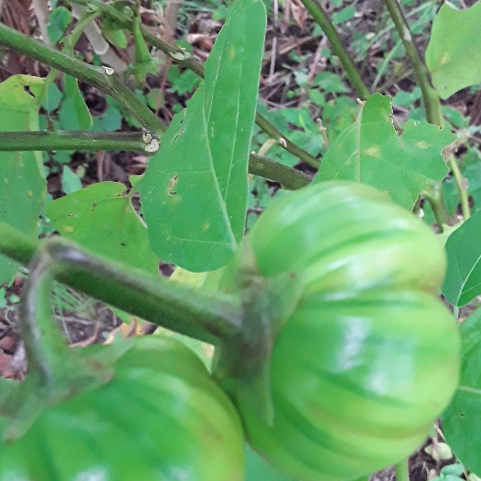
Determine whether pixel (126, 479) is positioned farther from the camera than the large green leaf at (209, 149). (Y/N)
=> N
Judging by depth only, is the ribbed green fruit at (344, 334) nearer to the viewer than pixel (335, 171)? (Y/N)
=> Y
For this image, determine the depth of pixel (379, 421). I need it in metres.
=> Roughly 0.208 m from the viewpoint.
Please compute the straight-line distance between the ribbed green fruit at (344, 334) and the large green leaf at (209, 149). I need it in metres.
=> The distance is about 0.117 m.
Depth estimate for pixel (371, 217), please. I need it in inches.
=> About 8.4 in from the camera.
